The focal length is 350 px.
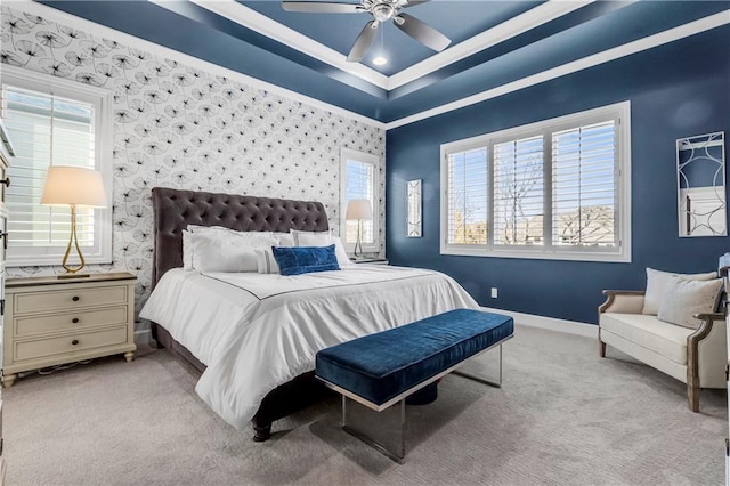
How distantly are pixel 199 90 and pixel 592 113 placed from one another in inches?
165

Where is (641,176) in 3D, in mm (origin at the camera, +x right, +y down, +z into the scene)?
(2663, -642, 3377)

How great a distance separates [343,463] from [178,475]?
2.39 ft

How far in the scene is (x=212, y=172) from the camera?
12.9 feet

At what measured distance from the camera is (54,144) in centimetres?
298

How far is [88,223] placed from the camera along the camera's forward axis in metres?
3.14

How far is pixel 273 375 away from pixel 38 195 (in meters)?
2.75

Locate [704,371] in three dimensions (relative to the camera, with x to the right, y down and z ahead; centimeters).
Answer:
(203, 77, 210)

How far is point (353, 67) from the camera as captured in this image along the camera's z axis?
13.9 feet

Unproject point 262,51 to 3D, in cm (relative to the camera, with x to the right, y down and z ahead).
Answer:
(-103, -193, 355)

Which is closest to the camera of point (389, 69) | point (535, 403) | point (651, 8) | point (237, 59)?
point (535, 403)

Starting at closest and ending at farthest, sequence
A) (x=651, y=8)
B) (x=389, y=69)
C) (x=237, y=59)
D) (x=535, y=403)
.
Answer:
(x=535, y=403), (x=651, y=8), (x=237, y=59), (x=389, y=69)

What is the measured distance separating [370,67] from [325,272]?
109 inches

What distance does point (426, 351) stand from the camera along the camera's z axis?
5.88ft

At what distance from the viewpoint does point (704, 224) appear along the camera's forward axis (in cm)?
303

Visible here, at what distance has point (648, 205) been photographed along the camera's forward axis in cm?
334

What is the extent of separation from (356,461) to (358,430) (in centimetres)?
25

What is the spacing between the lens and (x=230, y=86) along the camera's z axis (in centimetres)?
402

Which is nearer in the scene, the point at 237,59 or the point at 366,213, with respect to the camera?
the point at 237,59

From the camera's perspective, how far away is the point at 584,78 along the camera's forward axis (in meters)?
3.73

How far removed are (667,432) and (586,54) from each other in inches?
136

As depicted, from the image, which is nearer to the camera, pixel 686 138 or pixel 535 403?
pixel 535 403

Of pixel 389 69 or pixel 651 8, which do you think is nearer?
pixel 651 8
